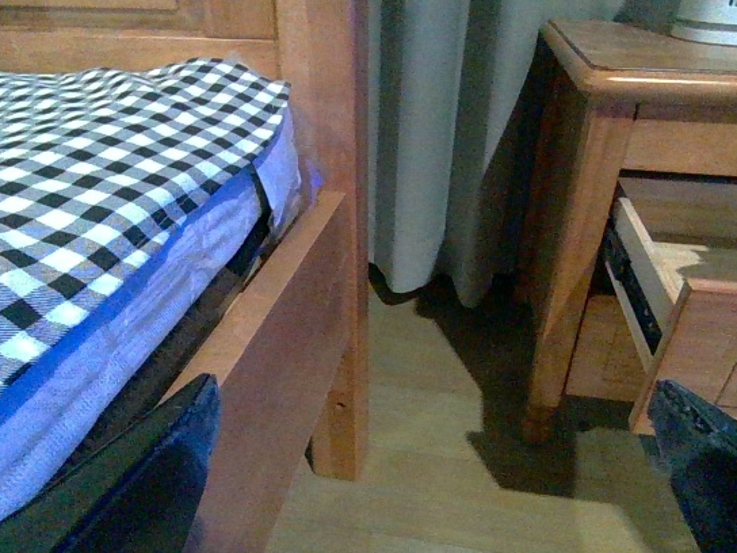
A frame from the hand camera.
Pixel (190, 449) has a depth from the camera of 9.0 centimeters.
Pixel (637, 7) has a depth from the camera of 74.2 centimeters.
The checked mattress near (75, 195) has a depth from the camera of 23.8 centimeters.
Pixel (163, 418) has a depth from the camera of 8.6 centimeters.
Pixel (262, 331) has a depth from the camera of 30.5 centimeters.
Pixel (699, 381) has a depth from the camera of 34.8 centimeters.
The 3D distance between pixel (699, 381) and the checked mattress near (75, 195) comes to 37.8 centimeters.
